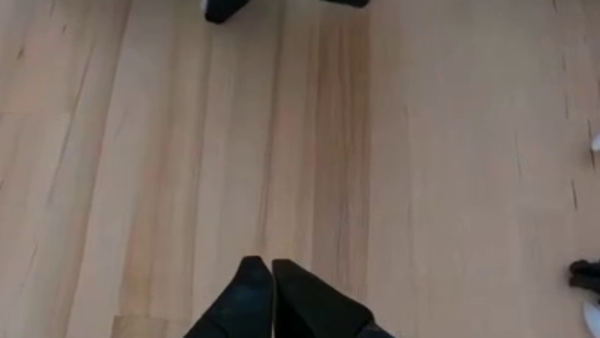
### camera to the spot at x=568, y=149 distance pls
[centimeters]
24.4

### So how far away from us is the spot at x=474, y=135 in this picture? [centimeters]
24.9

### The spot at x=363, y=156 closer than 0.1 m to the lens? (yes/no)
No.

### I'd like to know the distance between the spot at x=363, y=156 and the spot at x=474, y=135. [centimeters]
5.5

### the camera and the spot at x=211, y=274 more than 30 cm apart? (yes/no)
No.

